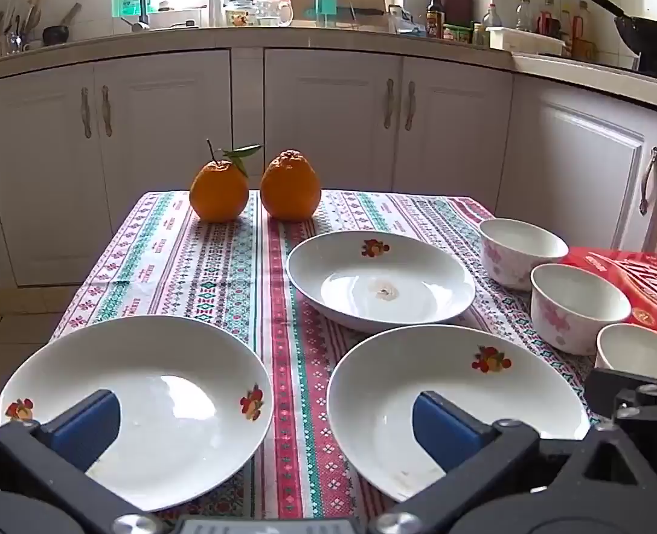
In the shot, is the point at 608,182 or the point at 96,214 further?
the point at 96,214

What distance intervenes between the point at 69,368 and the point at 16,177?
111.3 centimetres

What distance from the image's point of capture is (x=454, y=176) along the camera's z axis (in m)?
1.35

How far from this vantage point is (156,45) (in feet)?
3.26

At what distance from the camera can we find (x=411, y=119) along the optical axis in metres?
1.24

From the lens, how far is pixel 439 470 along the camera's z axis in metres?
0.25

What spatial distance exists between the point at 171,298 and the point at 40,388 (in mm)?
171

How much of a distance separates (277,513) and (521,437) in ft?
0.60

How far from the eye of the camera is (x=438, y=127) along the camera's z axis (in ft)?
4.15

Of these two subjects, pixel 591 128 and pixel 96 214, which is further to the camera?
pixel 96 214

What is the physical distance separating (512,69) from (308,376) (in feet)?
3.99

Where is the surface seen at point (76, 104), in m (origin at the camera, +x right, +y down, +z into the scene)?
(-0.662, -0.451, 1.023)

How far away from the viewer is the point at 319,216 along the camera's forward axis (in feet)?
2.05

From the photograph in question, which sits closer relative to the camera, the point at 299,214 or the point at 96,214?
the point at 299,214

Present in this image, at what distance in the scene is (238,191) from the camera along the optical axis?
1.878 feet

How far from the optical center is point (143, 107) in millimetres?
1077

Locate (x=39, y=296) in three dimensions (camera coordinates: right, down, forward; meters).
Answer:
(-0.933, 0.090, 1.245)
